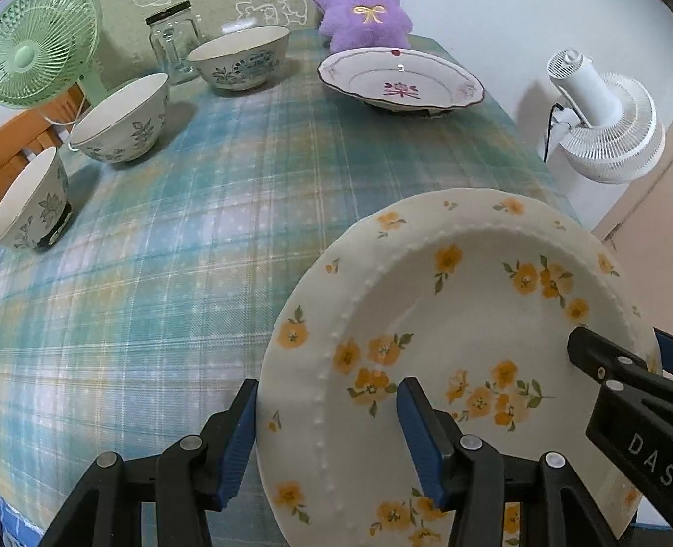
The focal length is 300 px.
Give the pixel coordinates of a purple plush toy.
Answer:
(365, 7)

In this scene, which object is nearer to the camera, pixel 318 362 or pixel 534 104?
pixel 318 362

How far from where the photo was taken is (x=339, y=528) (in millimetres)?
78

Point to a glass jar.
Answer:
(174, 41)

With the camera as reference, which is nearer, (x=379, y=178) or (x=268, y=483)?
(x=268, y=483)

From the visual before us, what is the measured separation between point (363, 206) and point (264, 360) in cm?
13.4

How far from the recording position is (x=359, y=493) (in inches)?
3.63

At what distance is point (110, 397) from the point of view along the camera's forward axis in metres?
0.145

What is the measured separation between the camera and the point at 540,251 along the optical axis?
0.408 ft

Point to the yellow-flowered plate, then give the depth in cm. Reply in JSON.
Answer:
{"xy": [464, 336], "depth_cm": 13.0}

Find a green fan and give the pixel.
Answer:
(38, 44)

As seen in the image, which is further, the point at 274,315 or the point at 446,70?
the point at 446,70

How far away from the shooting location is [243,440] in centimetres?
8.3

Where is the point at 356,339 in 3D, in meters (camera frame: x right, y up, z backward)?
(0.008, -0.026, -0.116)

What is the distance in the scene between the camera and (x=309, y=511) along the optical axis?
0.081m

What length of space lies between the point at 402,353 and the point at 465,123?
25.7cm

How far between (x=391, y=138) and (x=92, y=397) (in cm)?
31.4

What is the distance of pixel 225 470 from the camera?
63 millimetres

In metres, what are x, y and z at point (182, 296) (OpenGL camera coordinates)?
(-0.100, -0.013, -0.178)

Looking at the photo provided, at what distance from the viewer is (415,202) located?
0.136 metres

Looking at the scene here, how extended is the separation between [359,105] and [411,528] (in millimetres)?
337

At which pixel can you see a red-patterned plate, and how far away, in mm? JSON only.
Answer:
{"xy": [400, 84], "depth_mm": 294}
